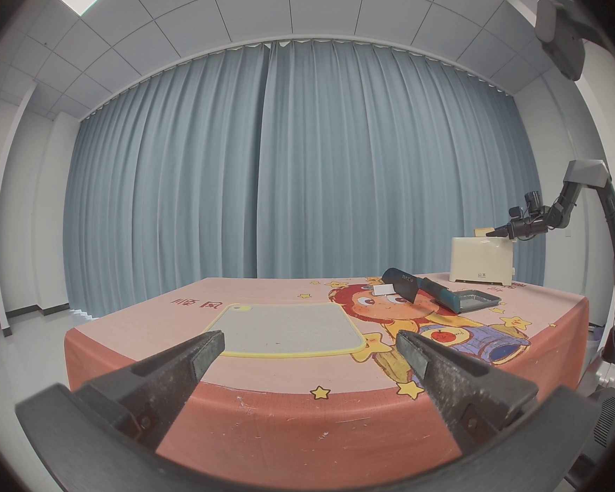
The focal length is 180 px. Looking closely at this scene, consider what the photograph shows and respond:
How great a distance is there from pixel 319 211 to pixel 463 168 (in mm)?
1303

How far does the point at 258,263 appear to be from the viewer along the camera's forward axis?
3.813ft

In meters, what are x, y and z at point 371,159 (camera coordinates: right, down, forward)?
(0.457, -0.609, 1.187)

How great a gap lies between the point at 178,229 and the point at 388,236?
1551 mm

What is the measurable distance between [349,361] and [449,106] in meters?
2.15

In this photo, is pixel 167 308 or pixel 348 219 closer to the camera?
pixel 167 308

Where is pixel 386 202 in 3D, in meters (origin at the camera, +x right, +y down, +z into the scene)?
(0.550, -0.303, 1.201)

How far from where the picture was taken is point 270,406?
0.13m

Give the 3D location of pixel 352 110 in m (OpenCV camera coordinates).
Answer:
(0.348, -1.035, 1.185)

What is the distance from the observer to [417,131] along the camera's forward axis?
1173mm

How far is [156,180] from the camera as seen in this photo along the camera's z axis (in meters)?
1.20

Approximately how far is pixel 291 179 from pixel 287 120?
0.48m

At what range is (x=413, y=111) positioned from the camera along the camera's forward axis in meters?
1.16

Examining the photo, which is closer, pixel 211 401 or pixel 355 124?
pixel 211 401

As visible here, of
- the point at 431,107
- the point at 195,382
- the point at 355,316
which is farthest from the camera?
the point at 431,107

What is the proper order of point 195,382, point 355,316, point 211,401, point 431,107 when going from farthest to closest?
point 431,107 > point 355,316 > point 211,401 > point 195,382

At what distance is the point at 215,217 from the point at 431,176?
1.64 metres

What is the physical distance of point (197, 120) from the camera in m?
1.20

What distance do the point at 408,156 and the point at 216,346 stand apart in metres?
1.54

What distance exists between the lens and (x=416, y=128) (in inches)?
46.14

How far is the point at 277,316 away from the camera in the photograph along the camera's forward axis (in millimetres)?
344

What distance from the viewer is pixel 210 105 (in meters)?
1.16

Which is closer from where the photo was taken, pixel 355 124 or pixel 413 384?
pixel 413 384
